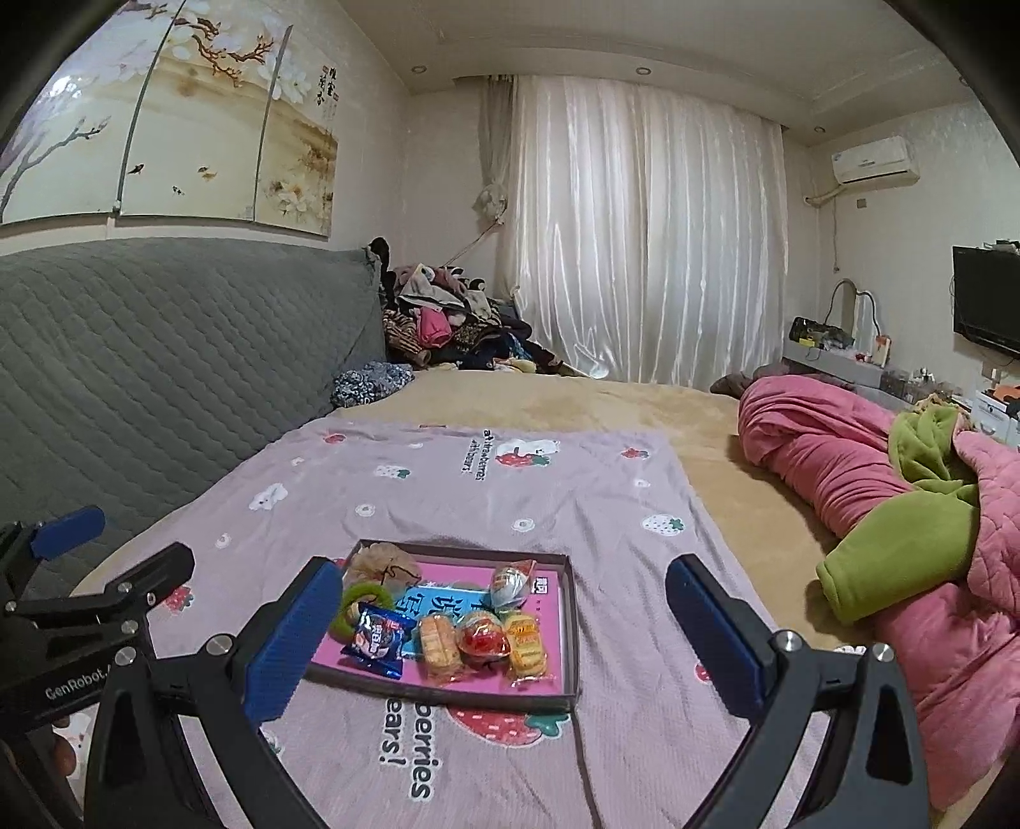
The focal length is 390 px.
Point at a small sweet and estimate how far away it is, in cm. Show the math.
Position in the image: (511, 583)
Edges: (491, 582), (530, 589)
Span in the image = √((530 - 491)² + (589 - 582)²) = 40 px
Actual span ≈ 4.8 cm
Distance = focal length · actual span / span in the image = 390 · 4.8 / 40 = 46.8 cm
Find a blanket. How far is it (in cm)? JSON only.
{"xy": [649, 738], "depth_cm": 28.0}
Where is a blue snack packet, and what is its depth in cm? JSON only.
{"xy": [380, 631], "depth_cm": 38.3}
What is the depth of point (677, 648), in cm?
38.7
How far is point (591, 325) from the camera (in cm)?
249.8
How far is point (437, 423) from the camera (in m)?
1.095
